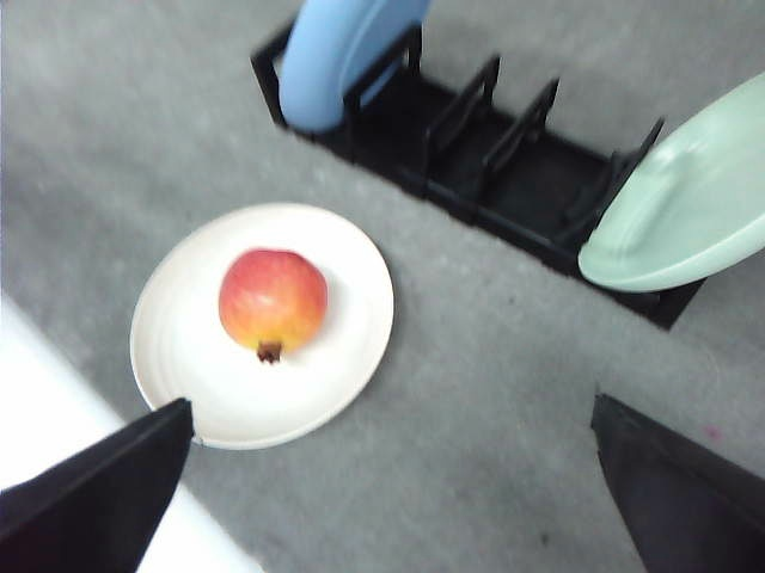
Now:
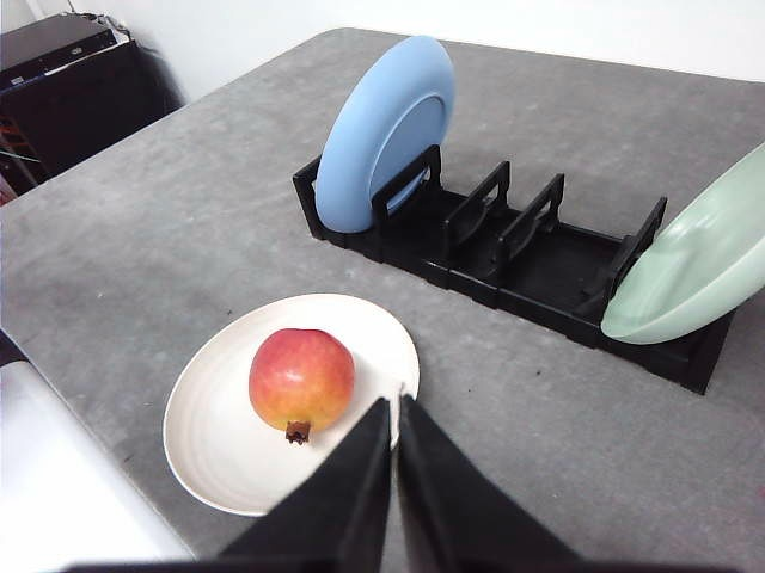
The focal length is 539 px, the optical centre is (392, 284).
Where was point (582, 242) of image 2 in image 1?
[569, 154]
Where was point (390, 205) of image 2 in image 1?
[363, 98]
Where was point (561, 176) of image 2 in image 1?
[554, 81]
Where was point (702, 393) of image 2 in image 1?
[667, 329]
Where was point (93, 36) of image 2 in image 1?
out of view
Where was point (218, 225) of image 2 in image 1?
[166, 103]
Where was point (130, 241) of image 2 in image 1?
[67, 120]
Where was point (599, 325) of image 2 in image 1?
[577, 257]
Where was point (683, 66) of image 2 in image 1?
out of view
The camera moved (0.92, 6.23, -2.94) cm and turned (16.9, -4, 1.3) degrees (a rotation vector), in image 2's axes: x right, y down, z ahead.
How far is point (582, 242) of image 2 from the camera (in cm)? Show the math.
In image 1: (569, 154)
Lens distortion: small
With the camera's turn undone = (569, 154) rotated by (-16.9, 4, -1.3) degrees = (605, 310)
Parallax in y = 310 - 242 = 68 px
Pixels from centre = 310 - 284 = 26 px
Depth = (focal length · move down - pixels from centre · move ahead) / parallax = (539 · 6.23 - 26 · (-2.94)) / 68 = (3357.97 - (-76.44)) / 68 = 3434.41 / 68 = 50.5 cm
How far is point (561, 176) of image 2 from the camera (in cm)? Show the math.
In image 1: (554, 81)
Lens distortion: small
With the camera's turn undone = (554, 81) rotated by (-16.9, 4, -1.3) degrees = (582, 243)
Parallax in y = 243 - 176 = 67 px
Pixels from centre = 243 - 284 = -41 px
Depth = (focal length · move down - pixels from centre · move ahead) / parallax = (539 · 6.23 - (-41) · (-2.94)) / 67 = (3357.97 - 120.54) / 67 = 3237.43 / 67 = 48.3 cm
